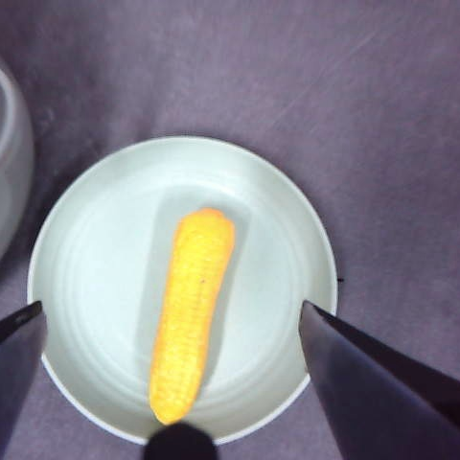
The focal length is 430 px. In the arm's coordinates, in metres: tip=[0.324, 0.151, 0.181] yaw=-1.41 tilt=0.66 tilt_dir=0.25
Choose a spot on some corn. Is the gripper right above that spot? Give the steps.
Corn: at (190, 311)
Going straight down, the gripper lands at: (186, 334)
Offset right in the picture ≈ 0.003 m
Offset up in the picture ≈ 0.013 m
Picture right, in the arm's axes = (cos(yaw), sin(yaw)) = (cos(-1.41), sin(-1.41)) = (0.160, -0.987)
Picture up, in the arm's axes = (-sin(yaw), cos(yaw)) = (0.987, 0.160)
Move = offset right · picture right + offset up · picture up = 0.003 · (0.160, -0.987) + 0.013 · (0.987, 0.160) = (0.013, -0.001) m
Target = tip + move = (0.324, 0.151) + (0.013, -0.001) = (0.337, 0.150) m
Distance to move = √(0.013² + (-0.001)²) = 0.013 m
Lined up (within 0.02 m)? 0.013 < 0.02, so yes
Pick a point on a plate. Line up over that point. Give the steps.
Plate: at (99, 249)
Going straight down, the gripper lands at: (186, 334)
Offset right in the picture ≈ -0.064 m
Offset up in the picture ≈ 0.061 m
Picture right, in the arm's axes = (cos(yaw), sin(yaw)) = (cos(-1.41), sin(-1.41)) = (0.160, -0.987)
Picture up, in the arm's axes = (-sin(yaw), cos(yaw)) = (0.987, 0.160)
Move = offset right · picture right + offset up · picture up = -0.064 · (0.160, -0.987) + 0.061 · (0.987, 0.160) = (0.050, 0.073) m
Target = tip + move = (0.324, 0.151) + (0.050, 0.073) = (0.374, 0.224) m
Distance to move = √(0.050² + 0.073²) = 0.088 m
Lined up to begin with (within 0.02 m)? 0.088 ≥ 0.02, so no
